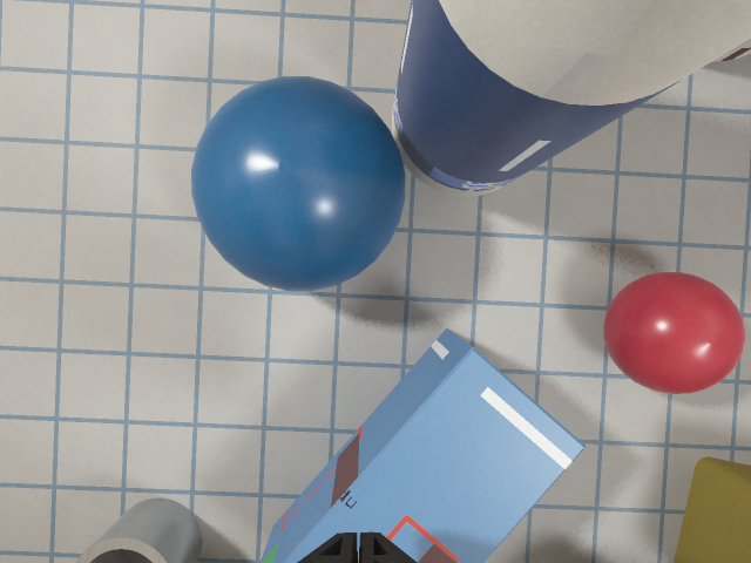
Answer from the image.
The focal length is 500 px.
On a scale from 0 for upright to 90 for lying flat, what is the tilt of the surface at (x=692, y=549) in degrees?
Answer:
0
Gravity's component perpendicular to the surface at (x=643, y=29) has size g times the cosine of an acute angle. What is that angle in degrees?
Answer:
66
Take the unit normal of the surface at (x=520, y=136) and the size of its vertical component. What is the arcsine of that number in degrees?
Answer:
0
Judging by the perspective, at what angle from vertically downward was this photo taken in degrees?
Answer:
2
